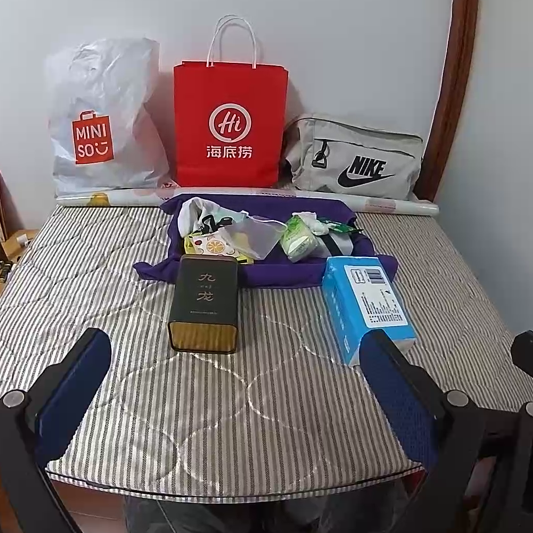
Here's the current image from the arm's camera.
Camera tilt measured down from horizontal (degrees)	42
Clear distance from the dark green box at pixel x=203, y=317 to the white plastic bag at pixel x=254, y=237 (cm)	6.3
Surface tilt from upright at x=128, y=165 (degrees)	5
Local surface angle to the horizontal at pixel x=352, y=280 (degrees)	2
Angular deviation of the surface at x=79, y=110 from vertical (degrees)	11
